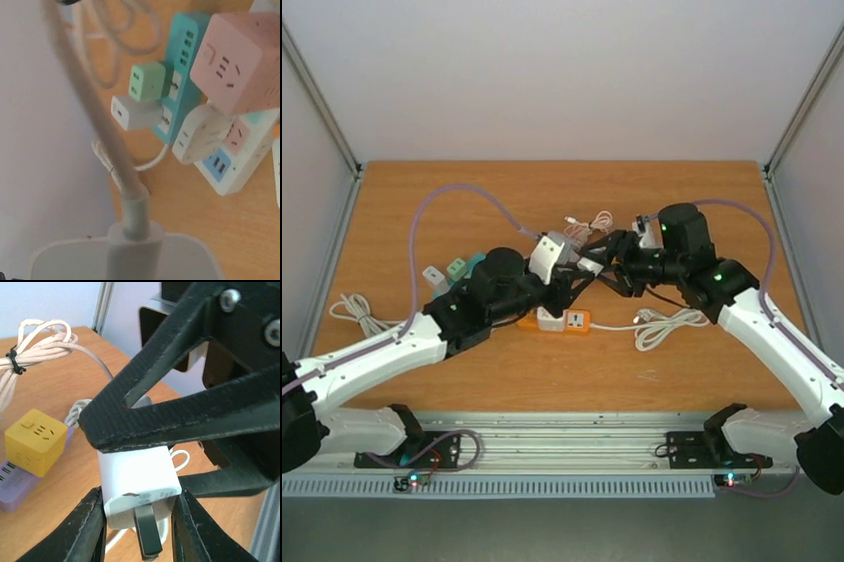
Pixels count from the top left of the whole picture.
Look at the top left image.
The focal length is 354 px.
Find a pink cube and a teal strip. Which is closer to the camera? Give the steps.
Pink cube: pixel (250, 58), depth: about 24.4 cm
Teal strip: pixel (179, 76), depth: about 41.1 cm
Depths: 24.4 < 41.1
Closer to the camera: pink cube
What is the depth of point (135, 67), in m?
0.409
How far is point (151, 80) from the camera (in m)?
0.408
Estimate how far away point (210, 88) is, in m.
0.287
